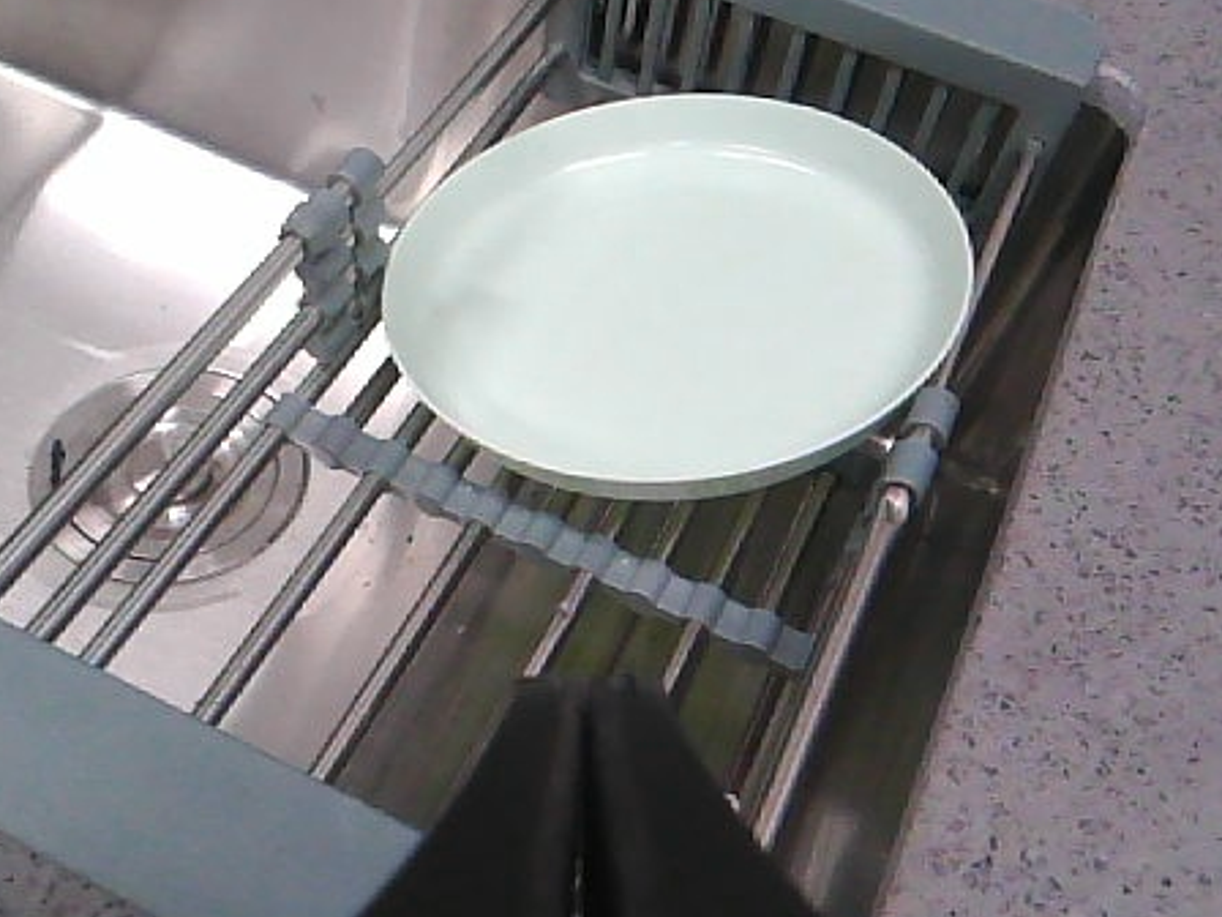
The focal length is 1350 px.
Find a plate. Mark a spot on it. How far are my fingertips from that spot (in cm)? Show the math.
Where the fingertips would meet: at (592, 777), depth ≈ 12.0 cm
Plate: at (675, 296), depth ≈ 43.2 cm
Ahead = object depth − fingertip depth = 43.2 − 12.0 = 31.2 cm
Right of the fingertips ≈ 2.7 cm
Down from the fingertips ≈ -7.6 cm
Distance = √(ahead² + right² + down²) = √(31.2² + 2.7² + (-7.6)²) = 32.2 cm
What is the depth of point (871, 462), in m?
0.374
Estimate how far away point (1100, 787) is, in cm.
28.2
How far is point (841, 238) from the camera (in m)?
0.438
